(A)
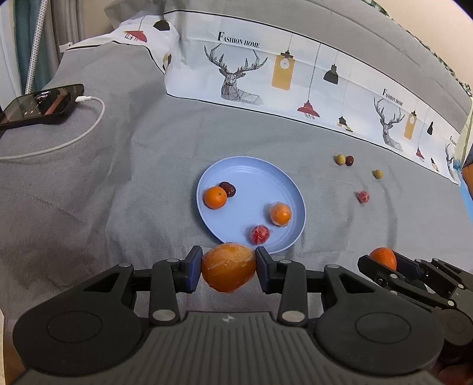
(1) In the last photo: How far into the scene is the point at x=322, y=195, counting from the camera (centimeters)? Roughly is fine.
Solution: Approximately 45 centimeters.
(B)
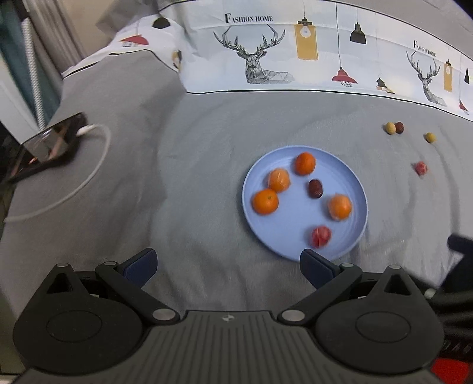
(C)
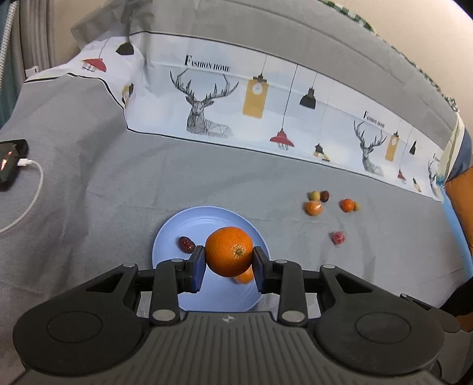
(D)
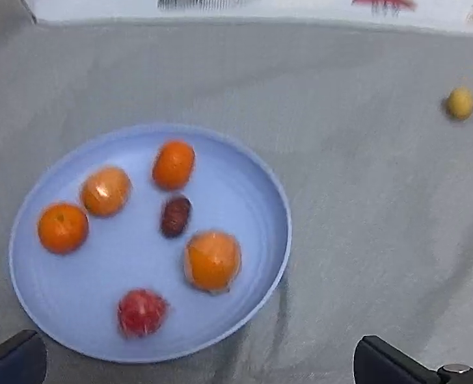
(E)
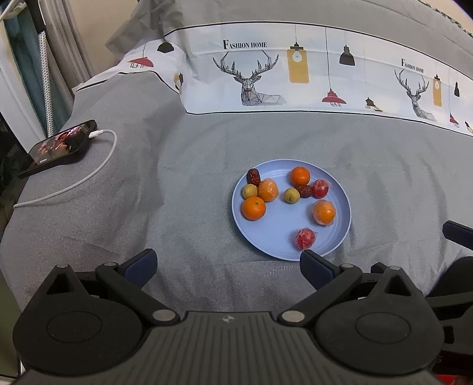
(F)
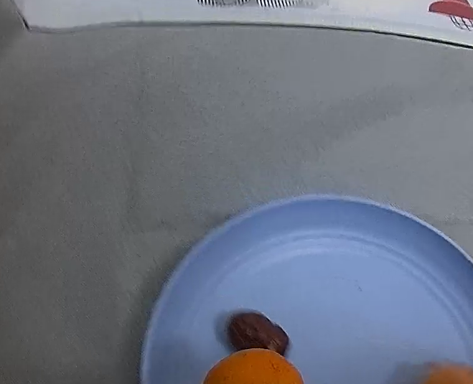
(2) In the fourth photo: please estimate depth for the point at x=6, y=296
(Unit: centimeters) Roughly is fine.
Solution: It's roughly 32 centimeters from the lens.
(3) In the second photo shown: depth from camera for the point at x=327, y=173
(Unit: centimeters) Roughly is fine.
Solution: 35 centimeters, roughly.
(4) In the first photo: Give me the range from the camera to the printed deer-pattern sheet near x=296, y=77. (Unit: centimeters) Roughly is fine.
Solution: It's about 60 centimeters away.
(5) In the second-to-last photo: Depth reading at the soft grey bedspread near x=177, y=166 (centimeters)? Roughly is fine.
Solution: I'd say 42 centimeters.
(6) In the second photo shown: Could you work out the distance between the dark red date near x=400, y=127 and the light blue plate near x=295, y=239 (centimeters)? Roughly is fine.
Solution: About 39 centimeters.
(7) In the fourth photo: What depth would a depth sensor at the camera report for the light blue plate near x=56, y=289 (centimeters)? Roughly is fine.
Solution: 32 centimeters, roughly.
